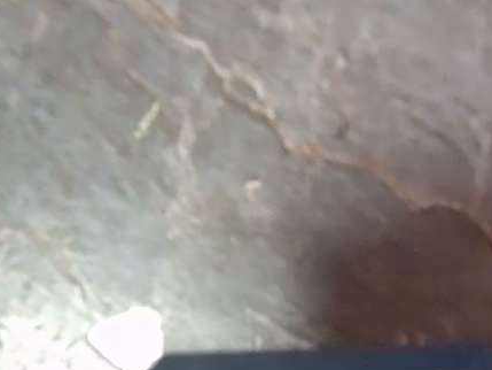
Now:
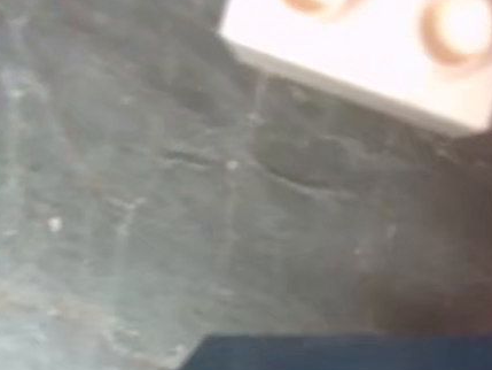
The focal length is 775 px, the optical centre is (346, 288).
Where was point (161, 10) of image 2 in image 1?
out of view
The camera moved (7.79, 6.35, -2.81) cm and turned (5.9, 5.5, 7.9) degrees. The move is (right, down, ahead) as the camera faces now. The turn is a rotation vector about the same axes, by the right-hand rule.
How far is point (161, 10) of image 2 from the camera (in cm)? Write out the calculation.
Same point in image 1: out of view, so can't triangulate
Depth by eye ≈ 12.1 cm
